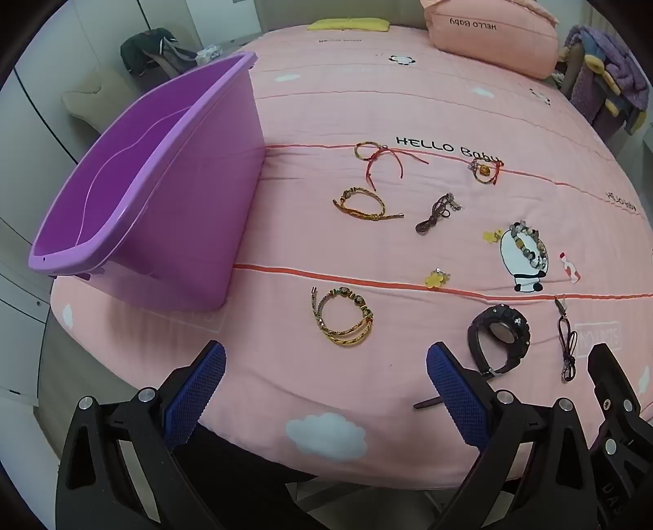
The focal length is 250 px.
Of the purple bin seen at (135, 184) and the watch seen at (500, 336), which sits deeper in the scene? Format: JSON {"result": "watch"}
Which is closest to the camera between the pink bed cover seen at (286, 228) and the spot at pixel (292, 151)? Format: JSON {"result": "pink bed cover seen at (286, 228)"}
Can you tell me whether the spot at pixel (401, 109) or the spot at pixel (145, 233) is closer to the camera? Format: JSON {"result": "spot at pixel (145, 233)"}
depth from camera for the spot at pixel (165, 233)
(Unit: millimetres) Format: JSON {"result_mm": 152}
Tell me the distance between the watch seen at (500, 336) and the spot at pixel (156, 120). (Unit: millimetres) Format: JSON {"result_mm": 611}
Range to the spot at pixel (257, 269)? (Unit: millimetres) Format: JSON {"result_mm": 288}
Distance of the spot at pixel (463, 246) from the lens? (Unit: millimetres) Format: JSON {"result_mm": 273}
